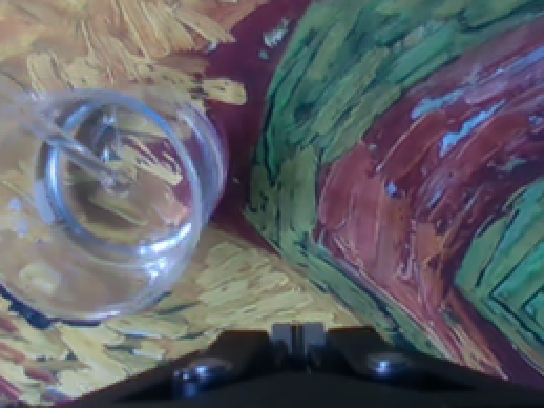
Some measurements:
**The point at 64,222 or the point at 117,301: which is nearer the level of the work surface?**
The point at 117,301

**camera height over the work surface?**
49.1 cm

